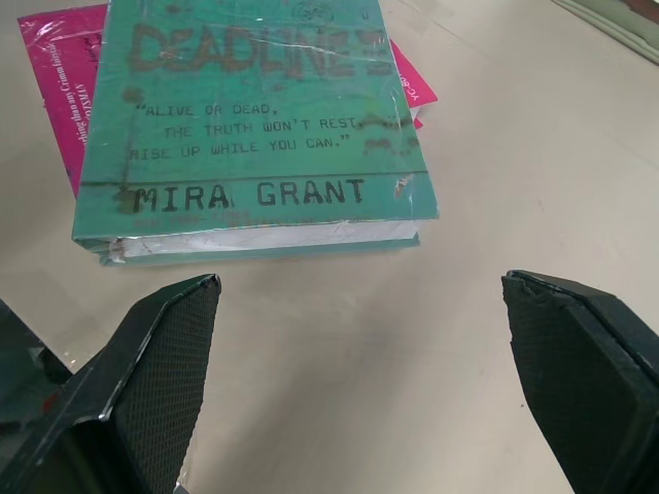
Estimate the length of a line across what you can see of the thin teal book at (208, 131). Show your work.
Actual size ≈ 15.9 cm
Opposite edges: (90, 131), (415, 131)
Size in the image = 415 - 90 = 325 px
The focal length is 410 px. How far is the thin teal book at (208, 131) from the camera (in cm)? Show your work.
Depth = focal length * actual size / size in the image = 410 * 15.9 / 325 = 20.1 cm
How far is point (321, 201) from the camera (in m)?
0.185
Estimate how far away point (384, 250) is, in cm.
22.4
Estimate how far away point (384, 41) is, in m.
0.240
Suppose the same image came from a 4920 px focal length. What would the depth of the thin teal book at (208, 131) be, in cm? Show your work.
Depth = focal length * actual size / size in the image = 4920 * 15.9 / 325 = 240.7 cm
